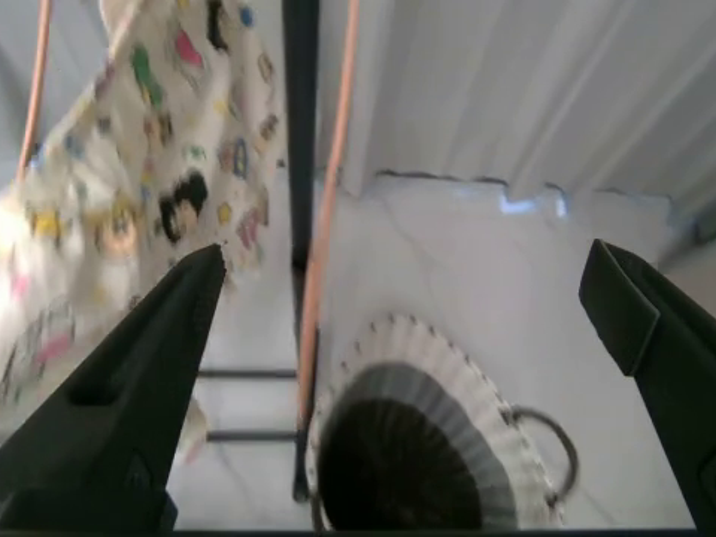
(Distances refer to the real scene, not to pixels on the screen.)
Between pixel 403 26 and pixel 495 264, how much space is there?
68.3cm

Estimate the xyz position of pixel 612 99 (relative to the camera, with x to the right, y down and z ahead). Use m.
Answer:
(0.607, -0.405, 1.141)

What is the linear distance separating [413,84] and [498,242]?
52.5 centimetres

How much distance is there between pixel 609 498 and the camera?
3.643 feet

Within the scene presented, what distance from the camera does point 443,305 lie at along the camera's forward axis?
1289 millimetres

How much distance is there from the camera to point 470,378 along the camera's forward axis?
78.1 cm

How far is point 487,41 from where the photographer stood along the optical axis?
40.44 inches

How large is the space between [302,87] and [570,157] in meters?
1.224

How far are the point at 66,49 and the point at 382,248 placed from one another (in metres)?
0.887

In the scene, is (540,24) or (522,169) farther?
(522,169)

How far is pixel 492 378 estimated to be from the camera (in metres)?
1.217

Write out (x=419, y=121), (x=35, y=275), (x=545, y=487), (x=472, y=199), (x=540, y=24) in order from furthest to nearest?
(x=472, y=199) > (x=419, y=121) > (x=540, y=24) > (x=545, y=487) > (x=35, y=275)

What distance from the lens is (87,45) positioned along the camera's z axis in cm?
109.4

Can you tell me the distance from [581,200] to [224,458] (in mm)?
1218

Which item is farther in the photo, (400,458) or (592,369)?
(592,369)

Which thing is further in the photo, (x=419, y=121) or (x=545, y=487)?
(x=419, y=121)

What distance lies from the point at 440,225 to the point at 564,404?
576 millimetres

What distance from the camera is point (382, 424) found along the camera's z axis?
1.056m

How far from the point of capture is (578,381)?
1.234m

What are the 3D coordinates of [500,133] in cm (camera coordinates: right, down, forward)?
(38.0, -36.1, 128.9)

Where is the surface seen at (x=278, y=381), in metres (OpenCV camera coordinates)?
(-0.189, 0.265, 1.152)

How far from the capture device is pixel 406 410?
3.344ft

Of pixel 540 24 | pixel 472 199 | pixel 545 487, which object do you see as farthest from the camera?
pixel 472 199
